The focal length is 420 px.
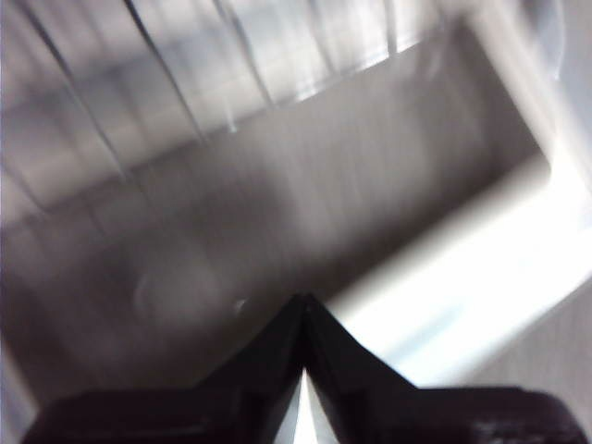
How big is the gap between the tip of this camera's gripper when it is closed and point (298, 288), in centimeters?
7.4

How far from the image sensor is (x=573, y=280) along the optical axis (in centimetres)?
22.7

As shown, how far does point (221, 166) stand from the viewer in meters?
0.196

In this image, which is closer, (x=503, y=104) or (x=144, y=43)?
(x=144, y=43)

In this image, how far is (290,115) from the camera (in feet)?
0.674

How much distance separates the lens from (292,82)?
207mm

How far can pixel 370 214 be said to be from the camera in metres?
0.208

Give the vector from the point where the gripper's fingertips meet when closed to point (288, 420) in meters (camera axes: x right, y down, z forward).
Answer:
(-0.004, 0.016, -0.027)

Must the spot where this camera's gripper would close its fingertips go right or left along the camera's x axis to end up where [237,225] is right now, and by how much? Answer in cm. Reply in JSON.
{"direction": "left", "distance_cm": 3.1}

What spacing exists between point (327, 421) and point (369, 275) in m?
0.122

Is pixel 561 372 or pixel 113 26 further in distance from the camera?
pixel 561 372

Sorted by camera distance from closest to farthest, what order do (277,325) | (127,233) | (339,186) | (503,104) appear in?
(277,325), (127,233), (339,186), (503,104)

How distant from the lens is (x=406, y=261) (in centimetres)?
20.9

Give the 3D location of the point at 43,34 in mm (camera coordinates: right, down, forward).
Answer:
(-110, -80, 178)

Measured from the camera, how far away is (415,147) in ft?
0.713

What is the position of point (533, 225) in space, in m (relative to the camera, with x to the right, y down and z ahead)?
(0.123, 0.001, 0.226)

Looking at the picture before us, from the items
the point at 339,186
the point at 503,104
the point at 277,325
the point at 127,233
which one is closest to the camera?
the point at 277,325

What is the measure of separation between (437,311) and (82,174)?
0.578 ft

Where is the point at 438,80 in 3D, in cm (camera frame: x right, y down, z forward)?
(7.2, -7.5, 22.4)

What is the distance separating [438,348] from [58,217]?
18.4 cm

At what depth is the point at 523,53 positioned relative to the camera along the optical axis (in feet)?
0.778

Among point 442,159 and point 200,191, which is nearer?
point 200,191

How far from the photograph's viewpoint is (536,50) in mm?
239

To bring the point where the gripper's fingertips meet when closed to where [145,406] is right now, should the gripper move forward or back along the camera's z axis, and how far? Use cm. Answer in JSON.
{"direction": "back", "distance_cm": 6.8}

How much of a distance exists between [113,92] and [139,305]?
95 mm

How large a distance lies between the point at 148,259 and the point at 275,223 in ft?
0.192

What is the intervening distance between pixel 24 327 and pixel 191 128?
10.9 cm
